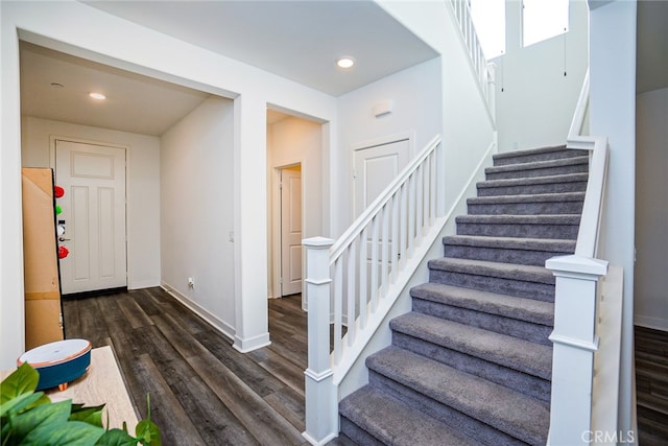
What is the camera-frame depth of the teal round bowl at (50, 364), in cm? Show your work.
Edge pixels: (18, 365), (91, 345)
True span across the view ≈ 23.1 cm
Span in pixels = √((91 - 18)² + (365 - 345)²) = 76 px
Focal length ≈ 310 px
Depth = focal length × true span / span in pixels = 310 × 23.1 / 76 = 94.2 cm
